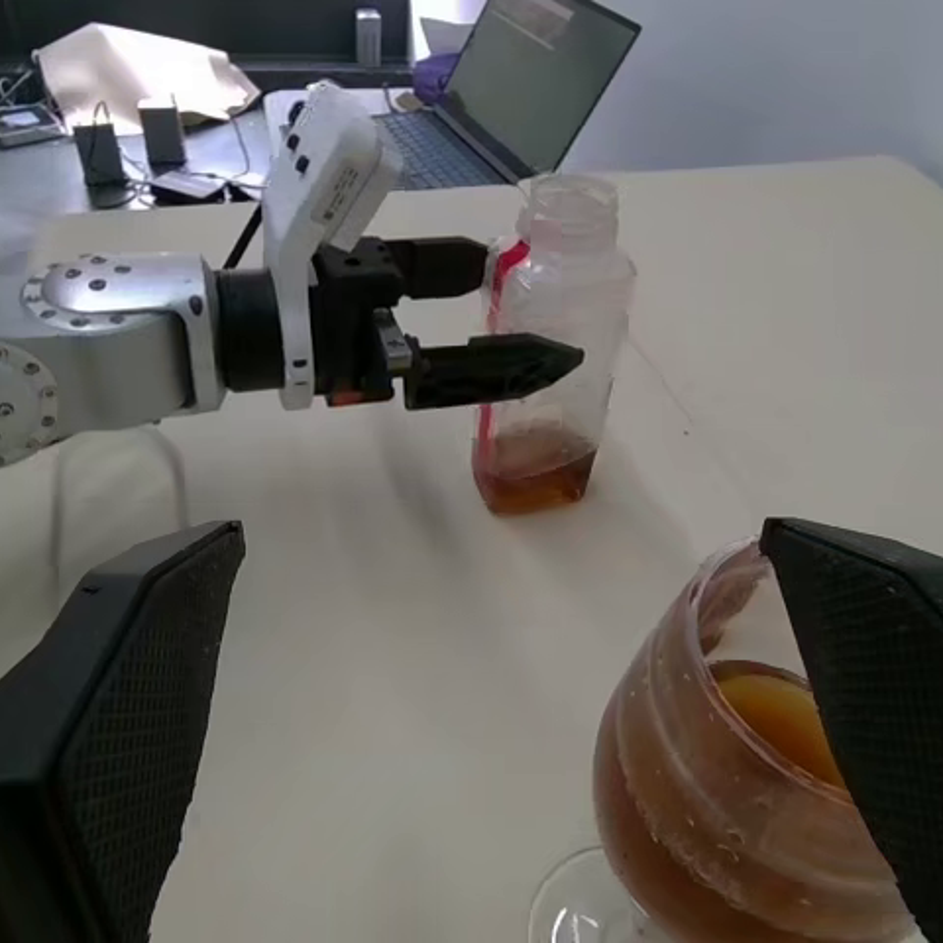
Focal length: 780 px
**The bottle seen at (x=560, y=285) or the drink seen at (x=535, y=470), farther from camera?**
The drink, it's more distant.

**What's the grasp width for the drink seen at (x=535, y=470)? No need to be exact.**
That'd be about 0.06 metres.

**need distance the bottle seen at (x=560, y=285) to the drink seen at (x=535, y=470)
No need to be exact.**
Around 0.10 metres.

